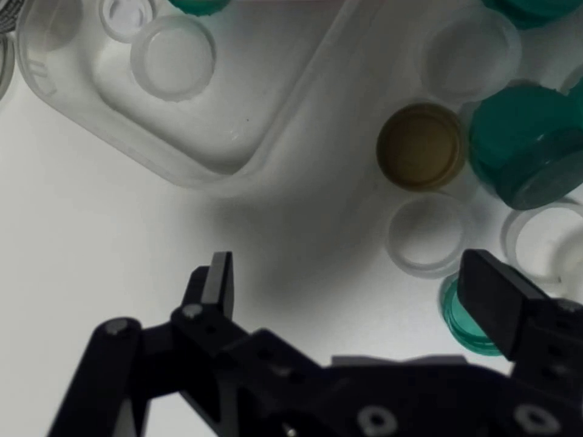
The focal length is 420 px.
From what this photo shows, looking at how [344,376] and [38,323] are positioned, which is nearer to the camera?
[344,376]

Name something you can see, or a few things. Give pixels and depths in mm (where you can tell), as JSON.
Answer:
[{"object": "green cap", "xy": [467, 325]}, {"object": "brown cap", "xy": [421, 146], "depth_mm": 197}]

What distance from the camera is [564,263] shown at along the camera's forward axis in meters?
0.198

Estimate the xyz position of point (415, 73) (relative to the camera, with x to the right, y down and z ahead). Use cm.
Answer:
(5.7, -6.8, 19.8)

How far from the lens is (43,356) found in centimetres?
23.7

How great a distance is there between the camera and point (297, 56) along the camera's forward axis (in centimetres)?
20.3

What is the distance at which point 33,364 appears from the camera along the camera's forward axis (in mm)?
239

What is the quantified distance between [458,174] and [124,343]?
0.537ft

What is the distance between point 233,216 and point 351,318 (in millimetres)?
80

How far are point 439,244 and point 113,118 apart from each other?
7.01 inches

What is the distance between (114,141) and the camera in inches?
8.38

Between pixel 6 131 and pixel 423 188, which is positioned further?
pixel 6 131

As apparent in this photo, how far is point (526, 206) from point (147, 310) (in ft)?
0.635

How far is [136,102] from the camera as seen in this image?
0.701ft

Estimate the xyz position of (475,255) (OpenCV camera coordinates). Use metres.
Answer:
(0.066, 0.013, 0.154)

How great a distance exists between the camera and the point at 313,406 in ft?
0.243

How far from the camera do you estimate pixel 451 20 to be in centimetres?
19.3

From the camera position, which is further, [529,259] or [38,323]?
[38,323]
